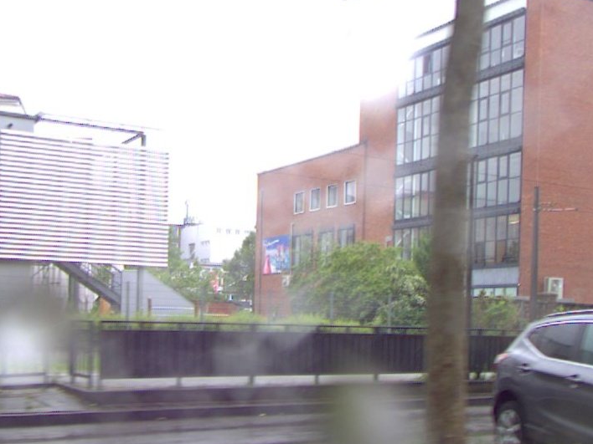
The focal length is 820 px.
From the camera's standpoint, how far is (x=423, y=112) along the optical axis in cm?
658

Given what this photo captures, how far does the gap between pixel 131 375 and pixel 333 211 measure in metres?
44.3

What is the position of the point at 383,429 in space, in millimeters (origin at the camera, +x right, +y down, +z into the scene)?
(717, 1675, 6961)

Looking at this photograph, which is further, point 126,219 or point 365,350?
point 126,219

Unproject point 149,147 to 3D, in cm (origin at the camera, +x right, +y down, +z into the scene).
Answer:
(-516, -251, 2880)

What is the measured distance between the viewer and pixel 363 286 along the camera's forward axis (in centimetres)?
3525

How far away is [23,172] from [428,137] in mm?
21972

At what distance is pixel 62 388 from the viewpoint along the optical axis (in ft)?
37.5

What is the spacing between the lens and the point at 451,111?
6.54 m

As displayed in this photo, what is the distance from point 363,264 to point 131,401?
24828mm

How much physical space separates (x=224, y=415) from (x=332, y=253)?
2401cm

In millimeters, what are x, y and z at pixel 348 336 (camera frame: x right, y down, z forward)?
(940, 2034, 15340)

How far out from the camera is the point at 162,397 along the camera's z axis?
11941 millimetres

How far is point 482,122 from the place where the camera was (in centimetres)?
657

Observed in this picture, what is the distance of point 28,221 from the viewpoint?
1027 inches

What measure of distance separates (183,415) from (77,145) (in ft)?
54.6

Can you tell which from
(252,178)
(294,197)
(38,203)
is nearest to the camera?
(38,203)

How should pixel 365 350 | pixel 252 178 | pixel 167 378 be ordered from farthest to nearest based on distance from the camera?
1. pixel 252 178
2. pixel 365 350
3. pixel 167 378

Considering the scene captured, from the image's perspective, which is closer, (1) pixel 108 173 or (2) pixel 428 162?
(2) pixel 428 162

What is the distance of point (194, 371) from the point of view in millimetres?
12951

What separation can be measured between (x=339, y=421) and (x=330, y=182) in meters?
55.8

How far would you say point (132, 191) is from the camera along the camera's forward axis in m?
28.3

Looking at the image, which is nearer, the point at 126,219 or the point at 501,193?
the point at 126,219
